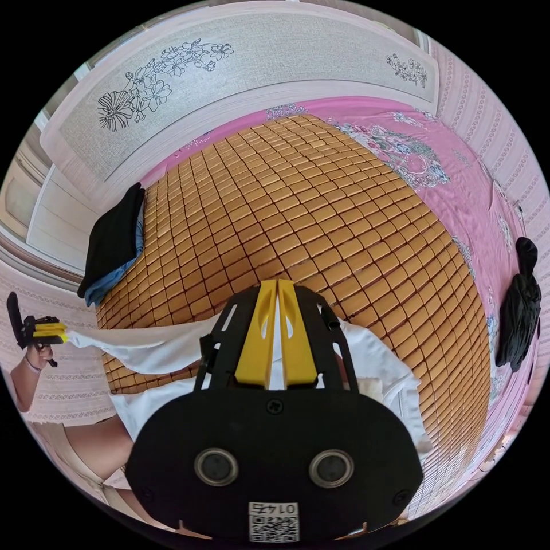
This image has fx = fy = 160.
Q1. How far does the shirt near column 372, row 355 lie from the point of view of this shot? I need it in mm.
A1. 182 mm

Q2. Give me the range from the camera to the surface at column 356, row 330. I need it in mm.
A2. 190 mm

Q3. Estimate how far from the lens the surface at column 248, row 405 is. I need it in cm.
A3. 4.4 cm

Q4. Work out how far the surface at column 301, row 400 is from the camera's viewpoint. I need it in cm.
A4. 4.6 cm

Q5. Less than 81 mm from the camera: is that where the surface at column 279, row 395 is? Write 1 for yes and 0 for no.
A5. 1

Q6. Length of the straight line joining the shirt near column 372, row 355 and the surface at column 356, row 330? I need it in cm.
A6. 4.6 cm

